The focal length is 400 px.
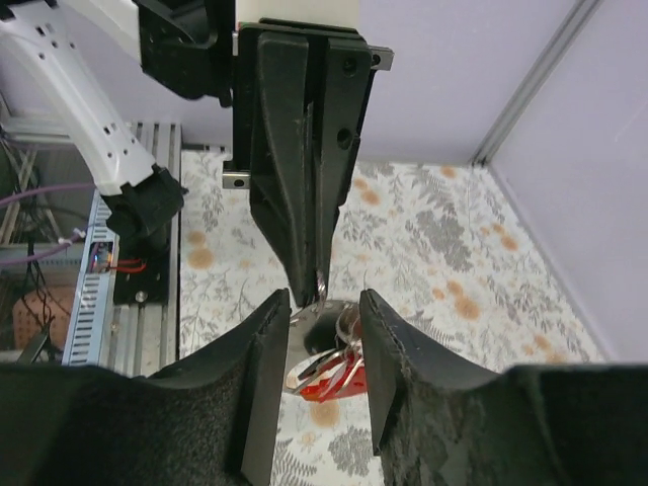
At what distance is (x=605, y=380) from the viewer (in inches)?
1.32

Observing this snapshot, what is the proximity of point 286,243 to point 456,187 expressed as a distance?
2.473 feet

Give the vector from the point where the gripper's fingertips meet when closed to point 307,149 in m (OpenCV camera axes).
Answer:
(-0.009, -0.065, 0.039)

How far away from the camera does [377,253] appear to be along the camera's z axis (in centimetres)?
70.6

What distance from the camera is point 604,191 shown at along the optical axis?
716 mm

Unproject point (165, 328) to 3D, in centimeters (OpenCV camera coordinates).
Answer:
(-21.9, 10.9, 53.3)

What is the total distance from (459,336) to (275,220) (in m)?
0.509

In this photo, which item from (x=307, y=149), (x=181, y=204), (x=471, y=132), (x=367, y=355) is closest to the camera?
(x=367, y=355)

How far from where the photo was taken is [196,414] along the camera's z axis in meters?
0.048

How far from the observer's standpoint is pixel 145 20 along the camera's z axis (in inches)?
10.80

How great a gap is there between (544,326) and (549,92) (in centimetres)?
48.9

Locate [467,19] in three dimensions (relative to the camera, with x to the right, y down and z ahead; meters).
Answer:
(0.257, -0.419, 0.722)

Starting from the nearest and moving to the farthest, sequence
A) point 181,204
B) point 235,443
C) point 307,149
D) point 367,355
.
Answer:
point 235,443, point 367,355, point 307,149, point 181,204

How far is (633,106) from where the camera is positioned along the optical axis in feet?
2.185

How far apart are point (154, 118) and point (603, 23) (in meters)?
0.852

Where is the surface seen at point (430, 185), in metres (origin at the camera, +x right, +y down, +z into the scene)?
(0.226, -0.135, 0.867)

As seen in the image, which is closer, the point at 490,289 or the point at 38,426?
the point at 38,426

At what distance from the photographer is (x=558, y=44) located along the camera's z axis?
2.547 feet

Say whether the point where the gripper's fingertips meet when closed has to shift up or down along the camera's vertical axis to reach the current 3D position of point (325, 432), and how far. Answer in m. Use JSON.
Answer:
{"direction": "down", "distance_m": 0.217}

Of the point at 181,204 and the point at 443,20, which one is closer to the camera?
the point at 181,204

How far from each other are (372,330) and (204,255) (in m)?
0.543

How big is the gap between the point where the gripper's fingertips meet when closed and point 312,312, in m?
0.043

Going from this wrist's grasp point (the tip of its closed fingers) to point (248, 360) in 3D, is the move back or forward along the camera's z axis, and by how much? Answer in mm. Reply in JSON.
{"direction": "back", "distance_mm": 67}

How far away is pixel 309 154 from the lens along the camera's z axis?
0.189m

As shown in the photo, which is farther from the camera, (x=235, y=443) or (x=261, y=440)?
(x=261, y=440)

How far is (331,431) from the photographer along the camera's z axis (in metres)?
0.503

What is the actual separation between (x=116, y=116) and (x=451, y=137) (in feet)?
2.432
